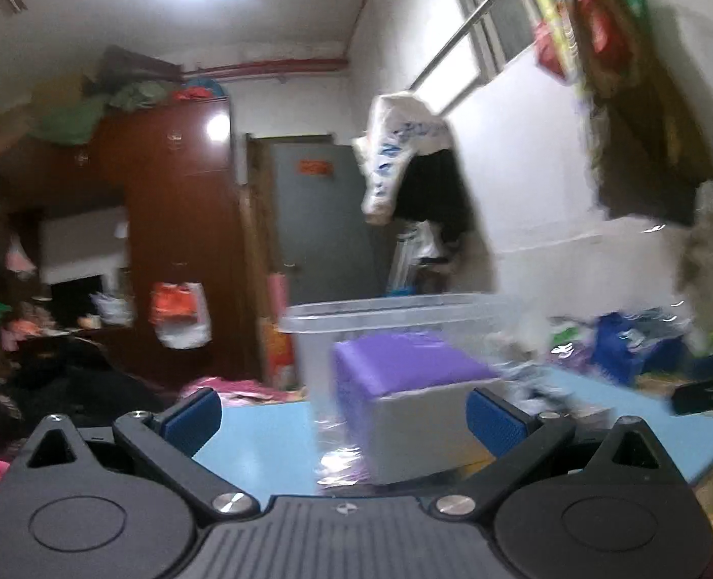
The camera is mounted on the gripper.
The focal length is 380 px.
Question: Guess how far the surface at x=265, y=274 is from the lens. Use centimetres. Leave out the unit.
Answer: 285.9

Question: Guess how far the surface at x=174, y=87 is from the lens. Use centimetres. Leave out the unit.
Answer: 238.3

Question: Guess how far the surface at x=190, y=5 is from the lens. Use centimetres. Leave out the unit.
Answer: 211.5

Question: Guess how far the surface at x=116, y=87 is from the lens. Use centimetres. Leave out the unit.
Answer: 226.4

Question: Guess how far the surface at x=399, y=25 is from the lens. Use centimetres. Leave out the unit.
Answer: 194.5

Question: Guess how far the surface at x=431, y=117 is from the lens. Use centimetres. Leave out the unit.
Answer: 165.6

